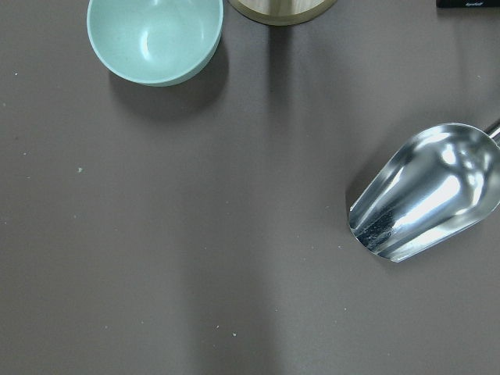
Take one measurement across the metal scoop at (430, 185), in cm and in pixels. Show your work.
True size: about 9.9 cm
Opposite edges: (407, 140), (456, 234)
Apparent size = sqrt((456 - 407)^2 + (234 - 140)^2) = 106 px
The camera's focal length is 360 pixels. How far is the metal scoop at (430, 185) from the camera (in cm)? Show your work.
Depth = focal length * true size / apparent size = 360 * 9.9 / 106 = 33.6 cm
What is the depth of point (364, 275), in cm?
36.9
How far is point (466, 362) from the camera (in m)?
0.35
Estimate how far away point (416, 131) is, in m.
0.37
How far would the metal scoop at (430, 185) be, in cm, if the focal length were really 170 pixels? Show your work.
Depth = focal length * true size / apparent size = 170 * 9.9 / 106 = 15.9 cm
